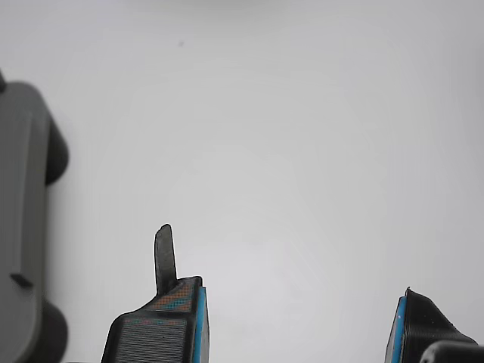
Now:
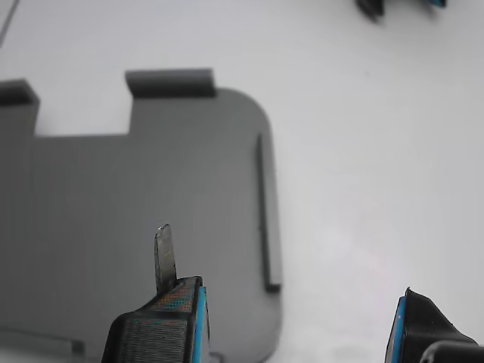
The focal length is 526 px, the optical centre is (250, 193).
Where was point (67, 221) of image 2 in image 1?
out of view
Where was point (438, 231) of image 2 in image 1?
[254, 199]
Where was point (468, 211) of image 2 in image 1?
[293, 172]
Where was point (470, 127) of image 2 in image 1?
[296, 81]
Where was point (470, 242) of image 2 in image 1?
[298, 206]
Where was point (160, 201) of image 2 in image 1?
out of view
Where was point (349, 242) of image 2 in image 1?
[147, 221]
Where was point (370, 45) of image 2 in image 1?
[183, 17]
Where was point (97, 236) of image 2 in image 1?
out of view
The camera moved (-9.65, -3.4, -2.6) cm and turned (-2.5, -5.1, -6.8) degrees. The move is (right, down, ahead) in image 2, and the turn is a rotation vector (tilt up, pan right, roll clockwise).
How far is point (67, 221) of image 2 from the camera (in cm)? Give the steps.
Match in image 1: out of view, so can't triangulate
Depth ~ 28.8 cm
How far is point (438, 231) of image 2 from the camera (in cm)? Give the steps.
Match in image 1: (254, 199)
Lens distortion: too large to triangulate
Depth ~ 32.9 cm
